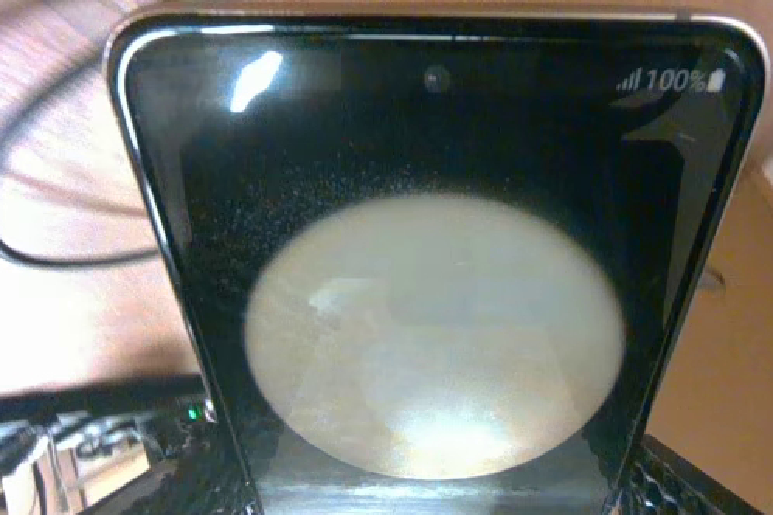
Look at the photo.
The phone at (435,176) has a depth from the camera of 6.2 centimetres.
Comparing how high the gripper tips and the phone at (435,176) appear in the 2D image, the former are lower.
